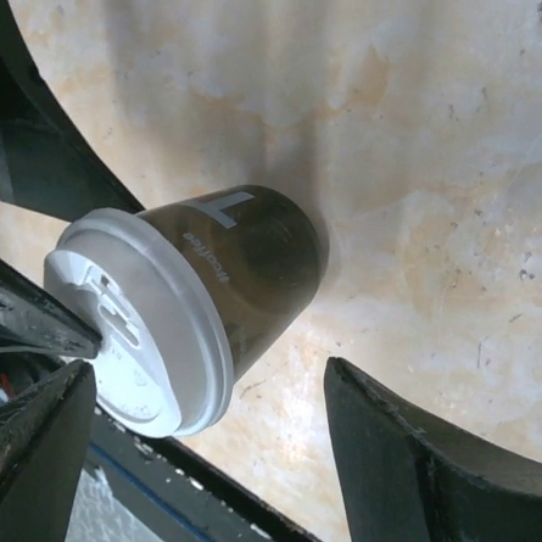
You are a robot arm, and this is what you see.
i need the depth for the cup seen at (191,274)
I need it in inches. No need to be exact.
7 inches

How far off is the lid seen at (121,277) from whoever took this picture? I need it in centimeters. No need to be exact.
16 centimeters

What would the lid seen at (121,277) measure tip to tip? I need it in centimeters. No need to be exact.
8 centimeters

